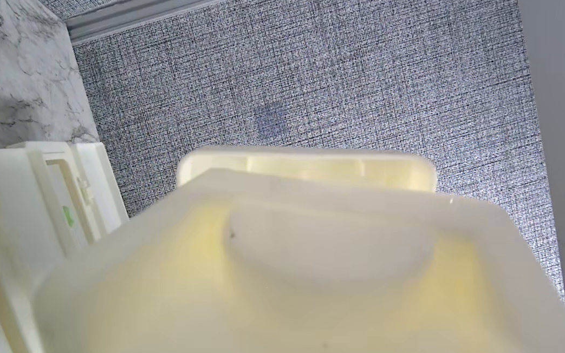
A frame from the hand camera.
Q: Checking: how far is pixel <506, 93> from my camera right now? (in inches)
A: 33.1 inches.
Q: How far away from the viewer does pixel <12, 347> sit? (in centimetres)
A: 24.7 centimetres.
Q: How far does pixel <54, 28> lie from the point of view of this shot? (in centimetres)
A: 64.6 centimetres.
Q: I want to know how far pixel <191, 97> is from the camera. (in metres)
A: 0.789 metres.
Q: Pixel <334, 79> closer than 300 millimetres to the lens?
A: No.
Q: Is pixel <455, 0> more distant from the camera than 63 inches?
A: No.
